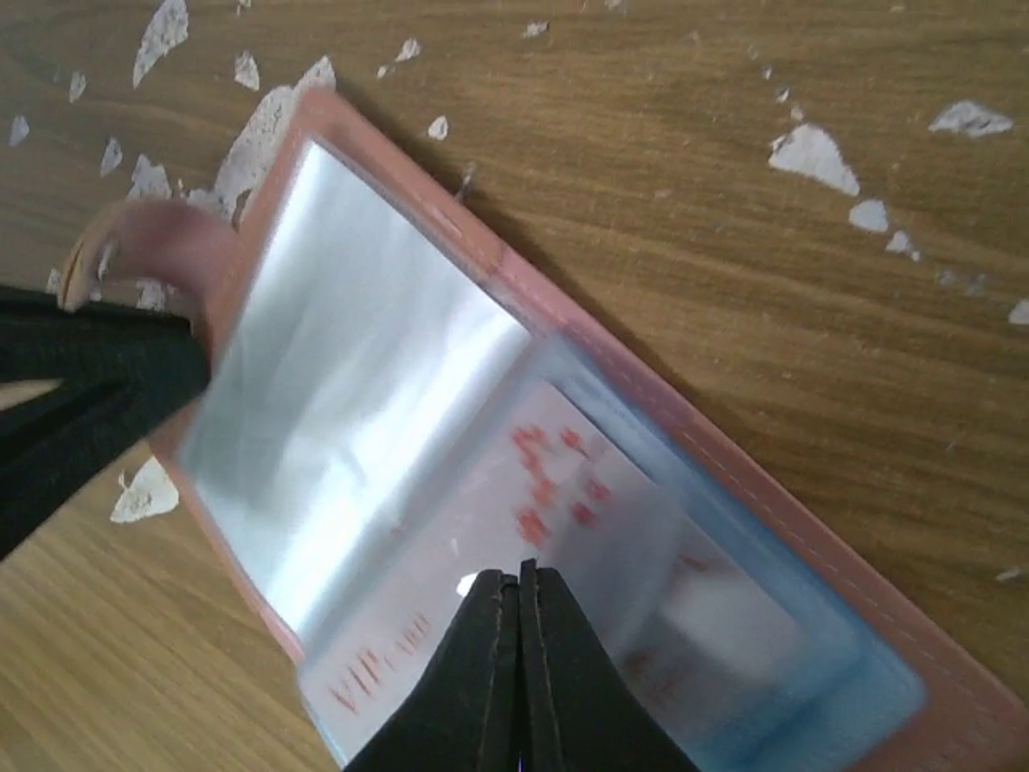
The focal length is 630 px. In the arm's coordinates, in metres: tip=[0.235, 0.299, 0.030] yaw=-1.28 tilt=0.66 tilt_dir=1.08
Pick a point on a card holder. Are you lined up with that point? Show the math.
Card holder: pixel (415, 422)
Where the gripper would land if it went straight down: (572, 570)
Offset right in the image ≈ -0.031 m
Offset up in the image ≈ 0.026 m
Image right, in the arm's axes = (cos(yaw), sin(yaw)) = (cos(-1.28), sin(-1.28)) = (0.287, -0.958)
Image up, in the arm's axes = (-sin(yaw), cos(yaw)) = (0.958, 0.287)
Move = offset right × image right + offset up × image up = -0.031 × (0.287, -0.958) + 0.026 × (0.958, 0.287) = (0.016, 0.037) m
New position = tip + move = (0.235, 0.299) + (0.016, 0.037) = (0.251, 0.336) m
Length of the move = √(0.016² + 0.037²) = 0.040 m
Lined up (within 0.02 m)? 0.040 ≥ 0.02, so no
